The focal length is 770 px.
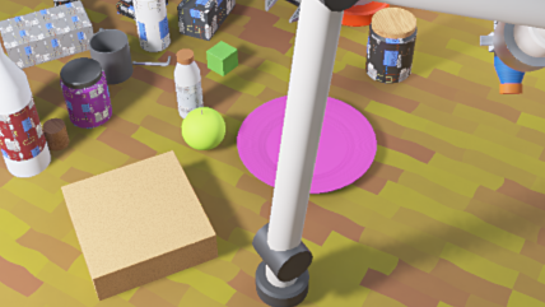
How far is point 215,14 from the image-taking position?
61.28 inches

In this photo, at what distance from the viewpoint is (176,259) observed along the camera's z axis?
1.148m

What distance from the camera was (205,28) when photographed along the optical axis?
1542 millimetres

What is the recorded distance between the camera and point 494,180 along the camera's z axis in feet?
4.266

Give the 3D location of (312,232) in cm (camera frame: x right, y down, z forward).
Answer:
(6.3, 12.5, 122.6)

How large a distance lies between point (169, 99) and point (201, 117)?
15.9 cm

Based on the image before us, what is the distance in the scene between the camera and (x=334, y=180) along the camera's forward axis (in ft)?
4.214

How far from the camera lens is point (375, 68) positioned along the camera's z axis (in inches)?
57.03

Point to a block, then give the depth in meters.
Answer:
[222,57], 1.460 meters

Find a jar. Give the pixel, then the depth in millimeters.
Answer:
(391, 45), 1394 millimeters

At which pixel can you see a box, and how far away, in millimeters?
(46,35), 1487 millimeters

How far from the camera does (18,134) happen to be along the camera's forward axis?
1235 mm

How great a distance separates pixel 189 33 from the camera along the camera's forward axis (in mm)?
1570

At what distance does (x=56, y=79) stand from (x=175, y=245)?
0.530 metres

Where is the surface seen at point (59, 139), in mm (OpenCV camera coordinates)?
(-378, -24, 1334)
